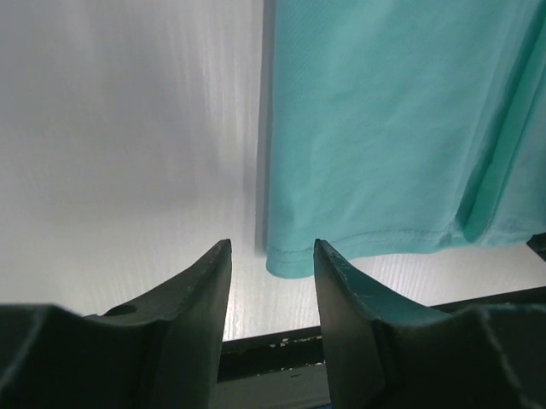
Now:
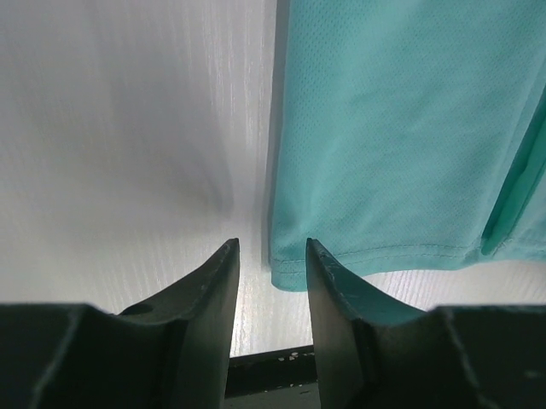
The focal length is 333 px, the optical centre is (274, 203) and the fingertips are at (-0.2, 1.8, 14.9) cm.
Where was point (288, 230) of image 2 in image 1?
[285, 221]
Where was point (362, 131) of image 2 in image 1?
[344, 127]
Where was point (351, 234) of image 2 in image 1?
[338, 223]
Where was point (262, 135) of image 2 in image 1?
[251, 128]
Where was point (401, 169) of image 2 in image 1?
[379, 161]
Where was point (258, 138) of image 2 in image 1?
[247, 131]
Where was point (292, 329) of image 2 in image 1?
[282, 313]
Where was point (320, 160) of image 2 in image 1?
[308, 154]
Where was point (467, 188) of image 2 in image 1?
[437, 177]
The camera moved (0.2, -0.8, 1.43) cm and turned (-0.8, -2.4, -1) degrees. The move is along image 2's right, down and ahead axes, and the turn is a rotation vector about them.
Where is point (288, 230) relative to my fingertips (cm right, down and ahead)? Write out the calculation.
In image 1: (285, 221)
Lens distortion: too large to triangulate
Depth by eye: about 16.2 cm
Right of the camera = (x - centre x) * depth / focal length = (288 - 274) * 16.2 / 333 = 0.7 cm
Down from the camera = (y - centre y) * depth / focal length = (230 - 203) * 16.2 / 333 = 1.3 cm
Offset = (right, down, depth) - fingertips = (0.7, 1.3, 16.2) - (-0.2, 1.8, 14.9) = (0.9, -0.5, 1.3) cm
Is that point where the fingertips would close? maybe
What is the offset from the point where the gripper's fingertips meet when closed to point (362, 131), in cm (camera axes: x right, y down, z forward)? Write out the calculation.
In image 1: (344, 127)
Lens distortion: small
Corrected for the turn = (344, 127) rotated by (0.8, 2.4, 1) degrees = (360, 123)
Shift in y = 123 - 131 = -8 px, too small to triangulate
Depth by eye: about 14.6 cm
Right of the camera = (x - centre x) * depth / focal length = (362 - 274) * 14.6 / 333 = 3.9 cm
Down from the camera = (y - centre y) * depth / focal length = (131 - 203) * 14.6 / 333 = -3.2 cm
Offset = (right, down, depth) - fingertips = (3.9, -3.2, 14.6) - (-0.2, 1.8, 14.9) = (4.1, -5.0, -0.3) cm
Is that point where the fingertips would close? no
